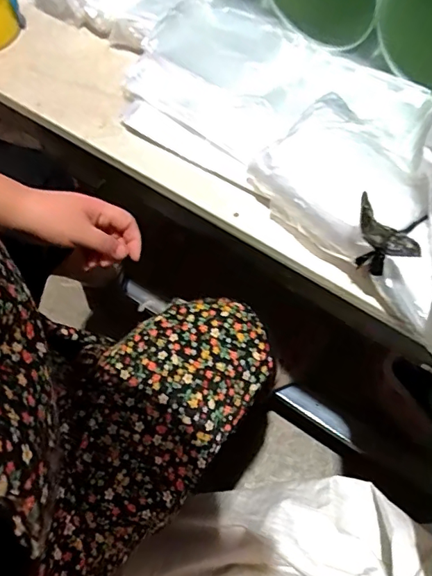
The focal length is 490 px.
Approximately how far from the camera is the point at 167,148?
2.097ft

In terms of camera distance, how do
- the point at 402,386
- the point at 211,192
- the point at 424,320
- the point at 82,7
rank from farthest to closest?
the point at 402,386 → the point at 82,7 → the point at 211,192 → the point at 424,320

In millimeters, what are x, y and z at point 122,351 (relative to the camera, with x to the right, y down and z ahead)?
(-98, 68, 509)

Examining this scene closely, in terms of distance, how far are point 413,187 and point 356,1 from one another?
0.25 metres

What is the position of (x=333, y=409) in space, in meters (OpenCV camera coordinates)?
(0.230, 0.240, 0.942)

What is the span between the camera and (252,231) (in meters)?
0.58

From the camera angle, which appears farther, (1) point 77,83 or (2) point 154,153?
(1) point 77,83

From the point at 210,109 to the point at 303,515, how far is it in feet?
1.62

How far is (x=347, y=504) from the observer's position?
53.0 cm

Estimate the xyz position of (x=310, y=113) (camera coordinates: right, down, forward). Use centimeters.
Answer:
(10.4, -18.9, 56.3)

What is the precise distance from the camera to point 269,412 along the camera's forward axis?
1.07 metres

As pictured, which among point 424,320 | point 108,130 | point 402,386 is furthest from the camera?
point 402,386

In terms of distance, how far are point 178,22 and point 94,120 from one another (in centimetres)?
17.5

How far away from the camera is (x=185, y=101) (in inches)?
25.10

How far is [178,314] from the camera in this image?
0.53 m

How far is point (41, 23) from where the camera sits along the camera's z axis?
0.80m

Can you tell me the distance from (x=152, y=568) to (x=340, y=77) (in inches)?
24.76

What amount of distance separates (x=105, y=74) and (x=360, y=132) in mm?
383

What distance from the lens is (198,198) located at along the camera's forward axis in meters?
0.61

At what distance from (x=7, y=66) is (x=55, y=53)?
77mm

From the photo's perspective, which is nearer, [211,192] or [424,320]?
[424,320]

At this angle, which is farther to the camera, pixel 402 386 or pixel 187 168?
pixel 402 386

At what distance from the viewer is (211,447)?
19.26 inches
